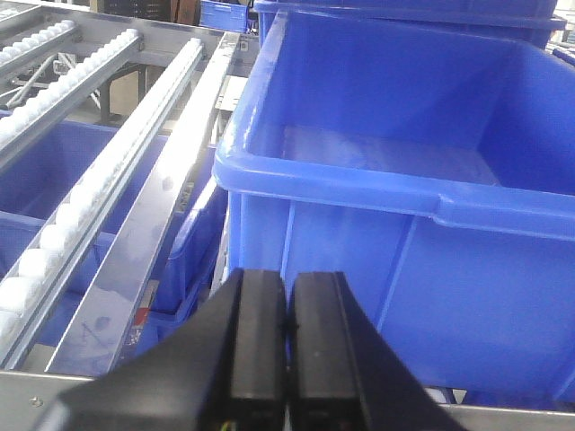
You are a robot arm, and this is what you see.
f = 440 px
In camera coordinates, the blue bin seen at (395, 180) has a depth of 23 cm.
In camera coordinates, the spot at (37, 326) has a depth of 37 cm.
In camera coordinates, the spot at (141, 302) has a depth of 34 cm.
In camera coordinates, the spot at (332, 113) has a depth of 69 cm.
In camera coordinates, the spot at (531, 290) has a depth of 27 cm.
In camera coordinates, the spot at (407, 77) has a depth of 65 cm.
